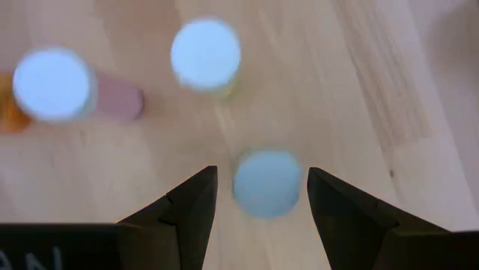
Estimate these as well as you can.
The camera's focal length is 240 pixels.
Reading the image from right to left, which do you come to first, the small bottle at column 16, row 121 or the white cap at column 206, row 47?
The white cap
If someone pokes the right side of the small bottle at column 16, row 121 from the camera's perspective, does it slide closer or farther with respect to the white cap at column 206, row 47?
Farther
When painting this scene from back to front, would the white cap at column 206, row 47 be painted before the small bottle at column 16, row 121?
No
